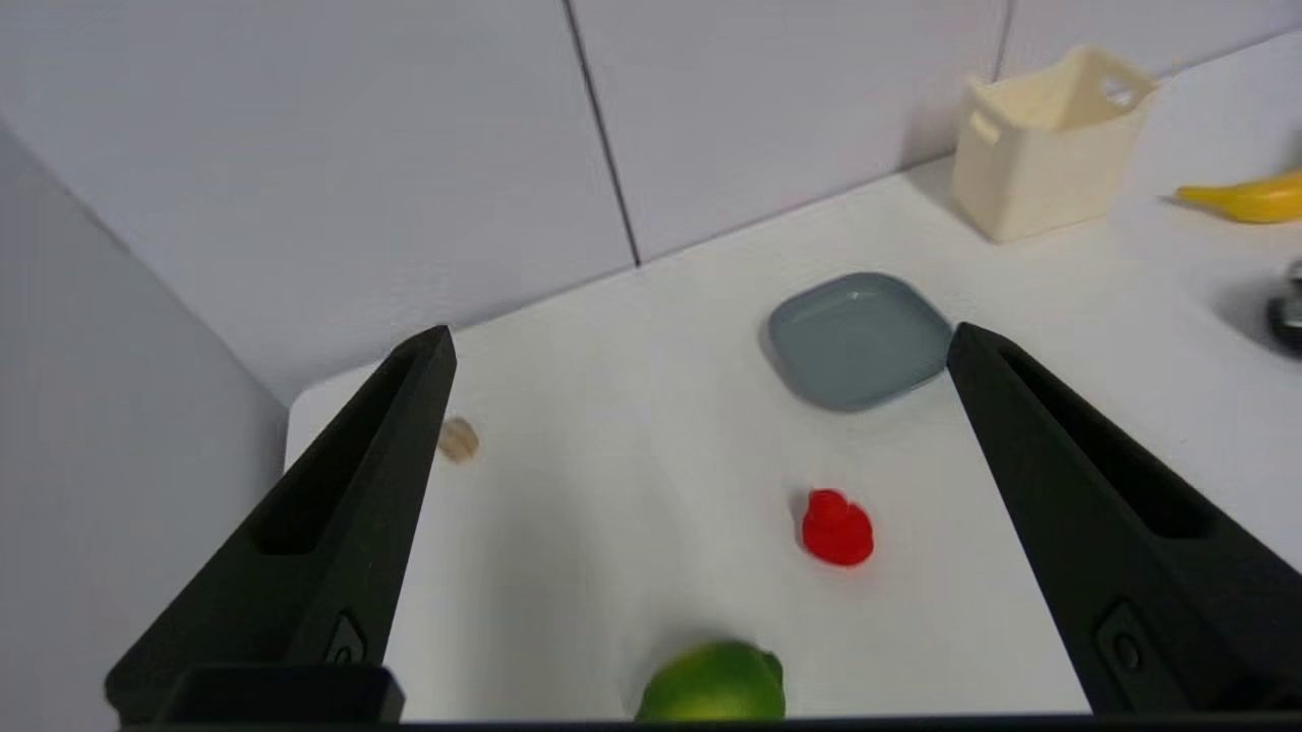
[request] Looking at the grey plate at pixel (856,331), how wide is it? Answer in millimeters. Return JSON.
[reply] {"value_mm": 134}
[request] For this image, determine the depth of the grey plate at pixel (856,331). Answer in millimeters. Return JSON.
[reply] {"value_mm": 562}
